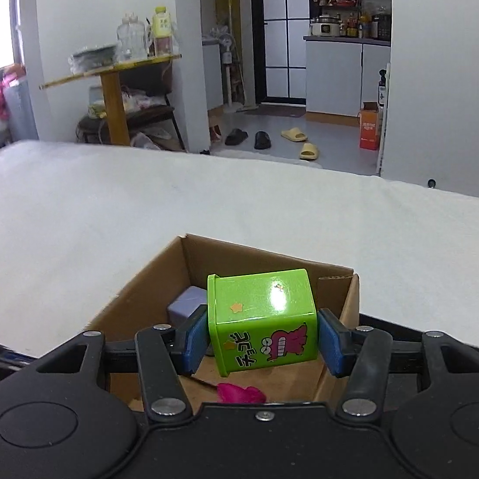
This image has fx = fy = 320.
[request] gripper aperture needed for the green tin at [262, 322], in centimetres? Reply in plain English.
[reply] The span of the green tin at [262, 322] from edge to edge is 4.0 centimetres.
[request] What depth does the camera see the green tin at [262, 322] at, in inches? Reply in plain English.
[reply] The distance between the lens and the green tin at [262, 322] is 4.6 inches.
